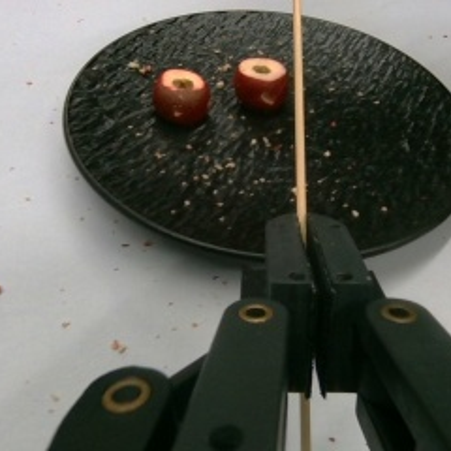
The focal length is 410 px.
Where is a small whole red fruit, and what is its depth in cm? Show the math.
Position in the image: (183, 94)
Endpoints: (153, 97), (209, 97)
Span in pixels = 209 - 153 = 56 px
True span ≈ 2.8 cm
Depth = focal length · true span / span in pixels = 410 · 2.8 / 56 = 20.5 cm
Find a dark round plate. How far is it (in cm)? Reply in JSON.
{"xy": [200, 181], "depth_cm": 18.6}
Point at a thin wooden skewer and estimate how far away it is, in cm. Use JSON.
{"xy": [301, 224], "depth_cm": 10.7}
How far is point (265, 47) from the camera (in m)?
0.27
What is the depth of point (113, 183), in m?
0.17
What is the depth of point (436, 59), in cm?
31.0
